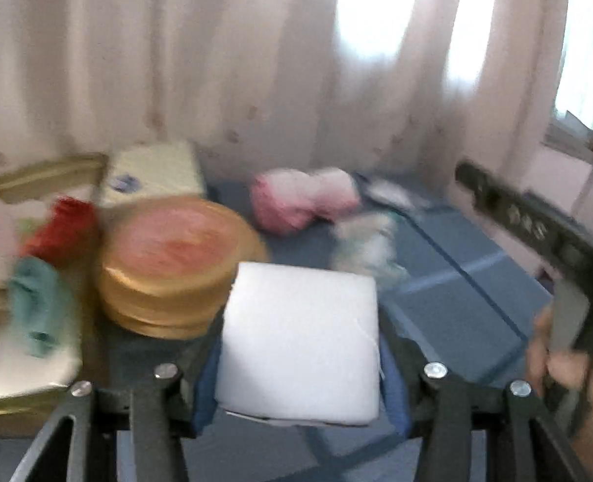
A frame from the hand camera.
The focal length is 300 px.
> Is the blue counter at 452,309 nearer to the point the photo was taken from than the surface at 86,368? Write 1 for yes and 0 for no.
0
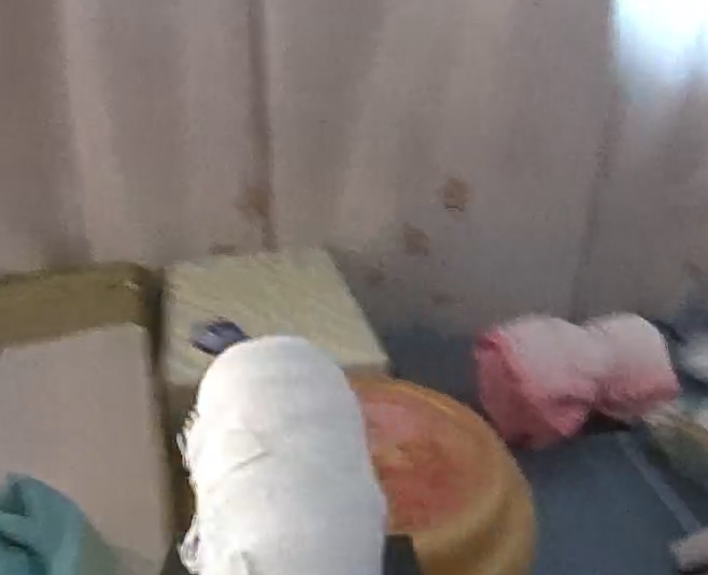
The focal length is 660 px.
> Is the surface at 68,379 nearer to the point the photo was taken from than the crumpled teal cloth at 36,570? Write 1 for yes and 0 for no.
0
